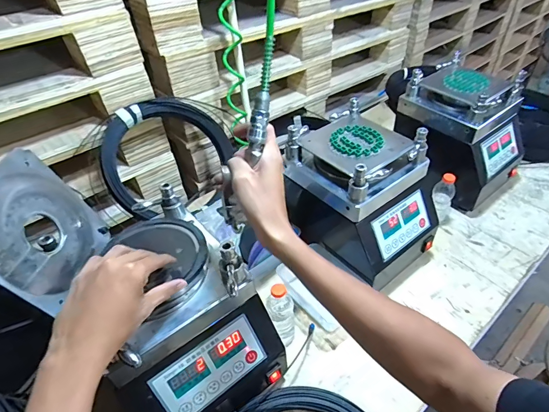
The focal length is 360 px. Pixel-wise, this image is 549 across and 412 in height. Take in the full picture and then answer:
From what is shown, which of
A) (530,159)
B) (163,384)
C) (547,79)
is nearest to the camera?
(163,384)

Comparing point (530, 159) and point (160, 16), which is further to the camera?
point (530, 159)

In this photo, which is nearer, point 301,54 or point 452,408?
point 452,408

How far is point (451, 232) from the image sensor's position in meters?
0.845

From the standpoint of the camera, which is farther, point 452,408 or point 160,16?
point 160,16

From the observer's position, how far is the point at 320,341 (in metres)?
0.666

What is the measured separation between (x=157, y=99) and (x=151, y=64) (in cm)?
12.7

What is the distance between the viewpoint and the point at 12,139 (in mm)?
862

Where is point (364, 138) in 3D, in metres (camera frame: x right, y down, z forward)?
(0.178, -0.129, 0.688)

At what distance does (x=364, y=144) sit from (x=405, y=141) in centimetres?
8.3

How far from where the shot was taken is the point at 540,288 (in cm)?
147.5

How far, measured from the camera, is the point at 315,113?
1.230 m

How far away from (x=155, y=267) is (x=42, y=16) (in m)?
0.614

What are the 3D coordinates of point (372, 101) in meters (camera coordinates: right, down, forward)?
(0.397, -0.414, 1.428)

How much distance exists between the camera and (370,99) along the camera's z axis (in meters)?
1.425

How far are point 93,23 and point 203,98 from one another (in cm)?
28.9

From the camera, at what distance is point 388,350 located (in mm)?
369

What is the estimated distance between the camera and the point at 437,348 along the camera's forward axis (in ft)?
1.148

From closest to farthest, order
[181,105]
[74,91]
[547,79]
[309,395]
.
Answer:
[309,395], [74,91], [181,105], [547,79]

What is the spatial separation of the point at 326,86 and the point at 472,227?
68.9cm

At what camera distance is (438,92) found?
840 millimetres

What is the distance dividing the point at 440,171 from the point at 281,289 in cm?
63.3

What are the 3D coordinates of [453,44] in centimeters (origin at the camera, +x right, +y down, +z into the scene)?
(87.9, -78.4, 172.8)
